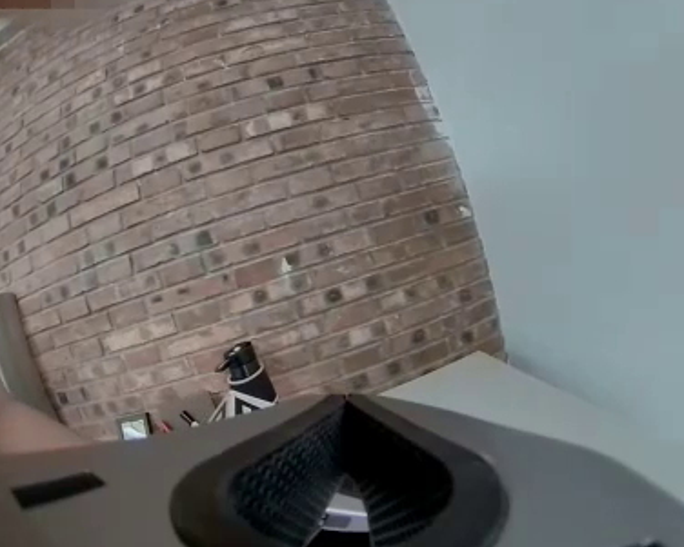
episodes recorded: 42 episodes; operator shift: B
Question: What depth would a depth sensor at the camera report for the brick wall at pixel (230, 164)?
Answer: About 628mm

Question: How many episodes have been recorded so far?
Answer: 42 episodes

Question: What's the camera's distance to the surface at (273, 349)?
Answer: About 667mm

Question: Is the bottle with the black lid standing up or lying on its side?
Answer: The bottle is standing upright, leaning slightly in this tilted view.

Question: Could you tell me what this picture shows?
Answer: A tilted wrist-camera view shows black gripper fingers in front of a brick wall and a pale blue-grey wall, with a black-lidded bottle and a few small items near the bricks.

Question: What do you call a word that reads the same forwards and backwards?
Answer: A palindrome

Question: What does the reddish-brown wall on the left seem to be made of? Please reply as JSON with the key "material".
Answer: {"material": "brick"}

